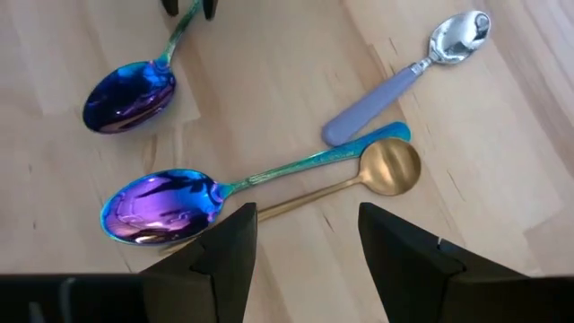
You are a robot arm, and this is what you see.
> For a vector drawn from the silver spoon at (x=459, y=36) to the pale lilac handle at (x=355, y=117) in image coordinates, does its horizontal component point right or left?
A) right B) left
B
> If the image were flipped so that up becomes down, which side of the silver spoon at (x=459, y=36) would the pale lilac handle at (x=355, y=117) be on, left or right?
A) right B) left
B
